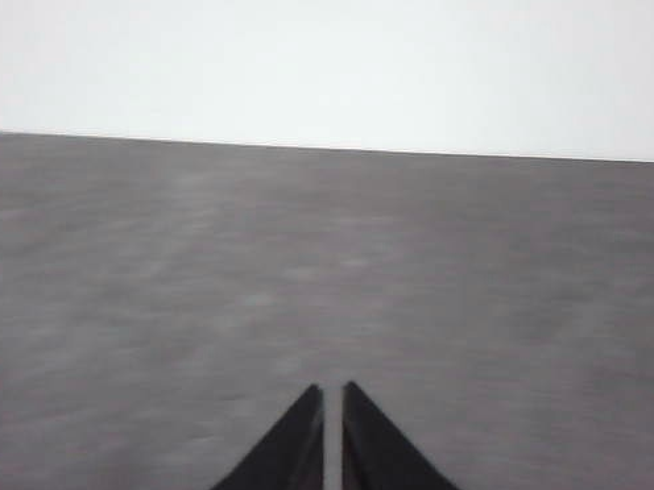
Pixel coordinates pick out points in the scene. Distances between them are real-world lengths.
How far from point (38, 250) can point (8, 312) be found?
0.325 feet

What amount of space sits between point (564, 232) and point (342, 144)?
12.70 inches

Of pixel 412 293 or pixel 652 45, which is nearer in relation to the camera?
pixel 412 293

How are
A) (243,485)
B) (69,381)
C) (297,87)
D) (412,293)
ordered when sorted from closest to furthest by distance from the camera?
(243,485), (69,381), (412,293), (297,87)

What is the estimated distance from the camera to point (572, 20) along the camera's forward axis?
67.1 cm

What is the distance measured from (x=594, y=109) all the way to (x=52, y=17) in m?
0.674

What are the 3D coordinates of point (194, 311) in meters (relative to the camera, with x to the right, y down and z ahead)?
(-0.099, 0.050, 0.442)

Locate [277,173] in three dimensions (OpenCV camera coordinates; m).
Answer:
(-0.058, -0.085, 0.701)

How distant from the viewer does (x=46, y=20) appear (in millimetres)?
761

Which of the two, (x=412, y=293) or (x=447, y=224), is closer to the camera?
(x=412, y=293)

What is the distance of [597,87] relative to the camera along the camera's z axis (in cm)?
69.8

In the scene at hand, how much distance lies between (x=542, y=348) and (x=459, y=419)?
98 mm

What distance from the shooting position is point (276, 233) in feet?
1.844

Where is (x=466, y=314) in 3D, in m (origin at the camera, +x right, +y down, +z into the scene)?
(0.104, 0.052, 0.442)

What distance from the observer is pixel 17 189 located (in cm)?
64.8

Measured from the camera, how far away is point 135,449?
1.052 ft

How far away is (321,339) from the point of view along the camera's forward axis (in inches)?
16.28

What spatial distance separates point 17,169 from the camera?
0.701 meters

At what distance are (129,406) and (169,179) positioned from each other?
1.238 feet

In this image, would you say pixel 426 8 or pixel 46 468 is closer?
pixel 46 468

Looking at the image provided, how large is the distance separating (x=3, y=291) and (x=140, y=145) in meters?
0.362

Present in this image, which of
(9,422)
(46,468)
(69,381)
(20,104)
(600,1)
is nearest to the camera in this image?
(46,468)

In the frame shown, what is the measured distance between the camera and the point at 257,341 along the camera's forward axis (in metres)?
0.409
